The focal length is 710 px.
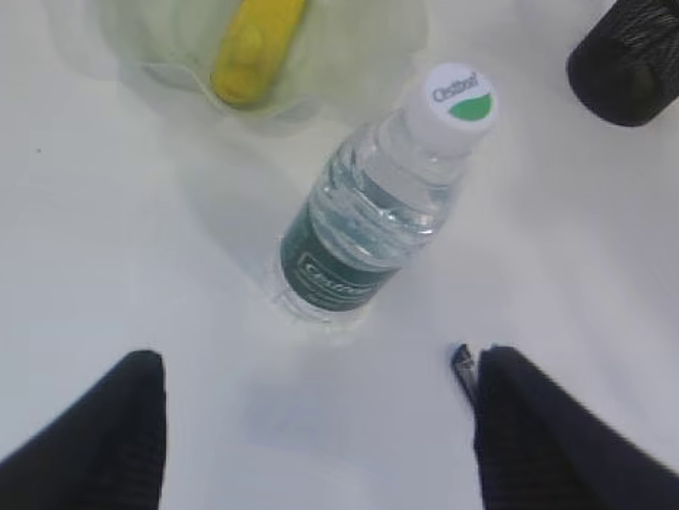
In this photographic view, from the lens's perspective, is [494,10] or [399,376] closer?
[399,376]

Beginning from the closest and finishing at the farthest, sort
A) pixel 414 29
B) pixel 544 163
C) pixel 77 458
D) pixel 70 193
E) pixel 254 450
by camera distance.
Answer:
pixel 77 458
pixel 254 450
pixel 70 193
pixel 414 29
pixel 544 163

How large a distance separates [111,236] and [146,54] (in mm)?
117

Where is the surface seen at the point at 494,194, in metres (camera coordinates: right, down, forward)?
(0.101, -0.040, 0.472)

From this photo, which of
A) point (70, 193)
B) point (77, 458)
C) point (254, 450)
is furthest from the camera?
point (70, 193)

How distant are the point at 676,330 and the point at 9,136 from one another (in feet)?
1.366

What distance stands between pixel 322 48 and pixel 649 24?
21.3 cm

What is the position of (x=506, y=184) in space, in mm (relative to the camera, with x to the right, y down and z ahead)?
(110, -47, 478)

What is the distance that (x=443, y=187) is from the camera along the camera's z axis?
0.952ft

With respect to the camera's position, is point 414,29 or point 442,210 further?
point 414,29

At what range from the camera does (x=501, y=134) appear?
19.54 inches

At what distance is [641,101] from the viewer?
51.6cm

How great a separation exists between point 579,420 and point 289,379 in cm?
28.8

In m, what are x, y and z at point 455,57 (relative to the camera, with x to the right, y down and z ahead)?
(0.084, -0.143, 0.515)

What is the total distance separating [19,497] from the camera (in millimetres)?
76

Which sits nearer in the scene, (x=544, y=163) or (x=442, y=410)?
(x=442, y=410)

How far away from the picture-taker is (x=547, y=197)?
1.587ft

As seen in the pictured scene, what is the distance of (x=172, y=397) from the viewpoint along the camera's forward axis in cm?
35.3

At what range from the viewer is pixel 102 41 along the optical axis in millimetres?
429

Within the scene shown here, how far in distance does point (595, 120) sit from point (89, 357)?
38.8 centimetres

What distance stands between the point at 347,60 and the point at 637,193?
0.732 ft

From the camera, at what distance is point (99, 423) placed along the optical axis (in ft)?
0.303

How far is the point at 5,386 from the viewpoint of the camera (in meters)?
0.331
